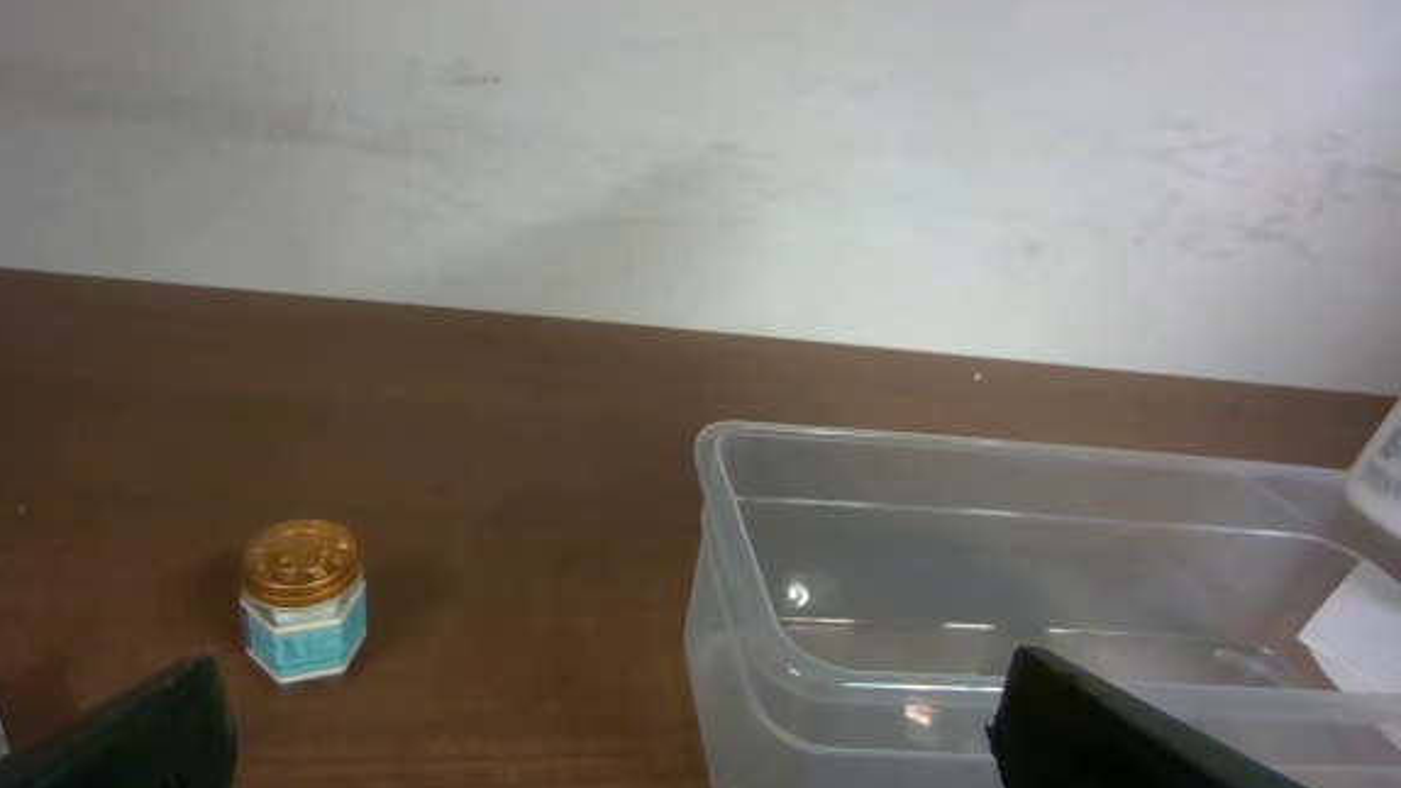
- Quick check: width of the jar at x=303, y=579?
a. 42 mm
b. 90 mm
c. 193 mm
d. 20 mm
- a
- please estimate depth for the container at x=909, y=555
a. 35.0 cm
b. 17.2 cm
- a
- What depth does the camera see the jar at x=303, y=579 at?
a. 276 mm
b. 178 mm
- a
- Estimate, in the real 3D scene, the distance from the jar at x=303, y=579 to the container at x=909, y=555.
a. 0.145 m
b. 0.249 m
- b
